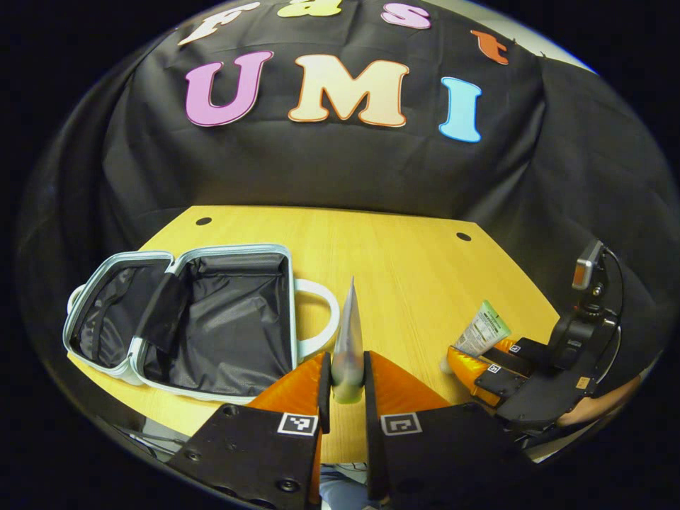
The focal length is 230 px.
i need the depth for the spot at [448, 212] 75.0 cm.
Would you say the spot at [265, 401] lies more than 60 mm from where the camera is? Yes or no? Yes.
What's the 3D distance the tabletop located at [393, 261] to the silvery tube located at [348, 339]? 40.4 cm.
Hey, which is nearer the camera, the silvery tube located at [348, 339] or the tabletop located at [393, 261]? The silvery tube.
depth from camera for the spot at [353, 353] 11.3 cm.
